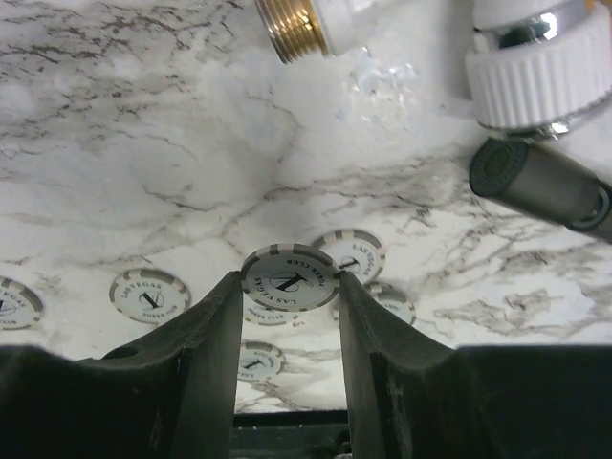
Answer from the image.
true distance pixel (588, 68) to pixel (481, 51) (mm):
28
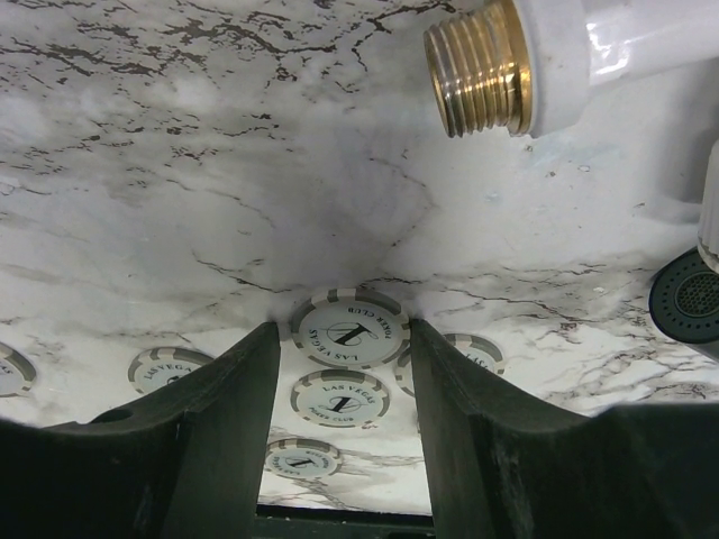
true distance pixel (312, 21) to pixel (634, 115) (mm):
73
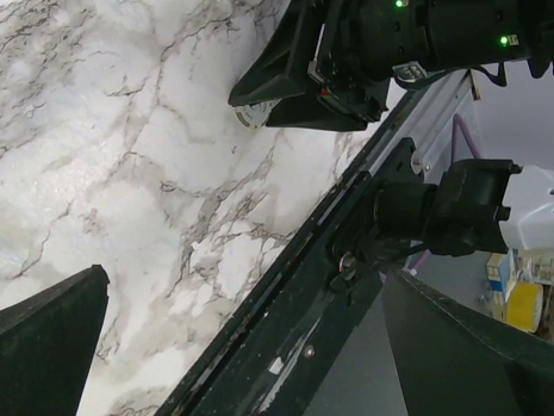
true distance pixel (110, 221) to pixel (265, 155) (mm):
151
